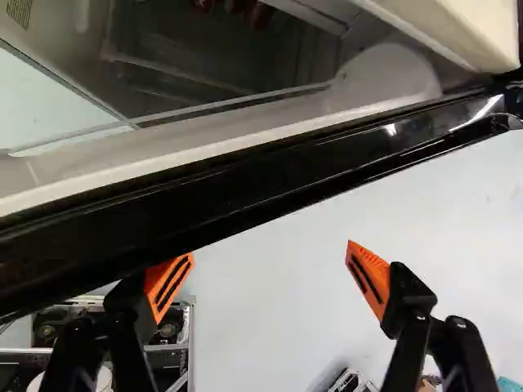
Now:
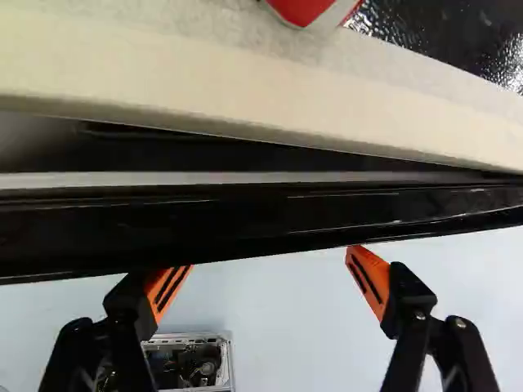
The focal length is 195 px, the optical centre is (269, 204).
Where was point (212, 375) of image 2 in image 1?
[173, 337]
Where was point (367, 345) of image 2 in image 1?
[329, 315]
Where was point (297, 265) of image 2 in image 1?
[268, 236]
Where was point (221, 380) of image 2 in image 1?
[182, 342]
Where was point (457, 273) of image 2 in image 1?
[417, 254]
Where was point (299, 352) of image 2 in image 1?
[264, 319]
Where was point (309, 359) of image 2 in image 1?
[273, 327]
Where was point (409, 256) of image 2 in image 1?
[375, 235]
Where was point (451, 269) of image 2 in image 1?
[412, 250]
